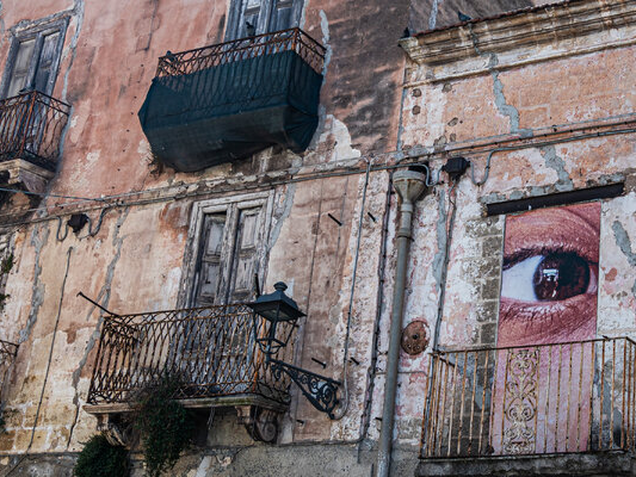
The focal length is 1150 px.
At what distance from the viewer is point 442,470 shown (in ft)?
31.8

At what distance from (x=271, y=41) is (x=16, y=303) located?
4.49 metres

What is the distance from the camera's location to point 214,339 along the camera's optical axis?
1209cm

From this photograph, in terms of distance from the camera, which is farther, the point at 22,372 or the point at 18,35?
the point at 18,35

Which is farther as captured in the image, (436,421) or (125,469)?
(125,469)

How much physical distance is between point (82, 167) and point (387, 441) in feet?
19.1

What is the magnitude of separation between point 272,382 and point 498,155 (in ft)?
10.4

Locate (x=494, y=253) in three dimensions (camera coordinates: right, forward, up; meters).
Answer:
(1.68, 10.99, -0.14)

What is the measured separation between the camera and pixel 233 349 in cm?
1183

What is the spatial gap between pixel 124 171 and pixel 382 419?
499cm

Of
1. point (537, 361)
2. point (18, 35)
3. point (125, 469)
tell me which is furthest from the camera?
point (18, 35)

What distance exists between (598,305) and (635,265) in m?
0.48

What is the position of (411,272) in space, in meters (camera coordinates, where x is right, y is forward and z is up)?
(0.92, 11.36, -0.33)

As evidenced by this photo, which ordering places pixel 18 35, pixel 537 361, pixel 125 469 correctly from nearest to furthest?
pixel 537 361, pixel 125 469, pixel 18 35

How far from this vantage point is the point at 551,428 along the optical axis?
9855mm

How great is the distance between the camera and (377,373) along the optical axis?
11.1 metres

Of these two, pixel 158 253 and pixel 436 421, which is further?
pixel 158 253

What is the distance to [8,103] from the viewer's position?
1527 centimetres

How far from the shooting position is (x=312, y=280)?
1186 centimetres

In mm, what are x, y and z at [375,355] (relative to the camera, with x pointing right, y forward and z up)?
(554, 11157, -1136)

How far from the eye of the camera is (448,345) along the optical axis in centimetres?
1085

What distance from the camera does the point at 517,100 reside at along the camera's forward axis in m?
11.5

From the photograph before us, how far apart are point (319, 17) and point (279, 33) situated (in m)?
0.65
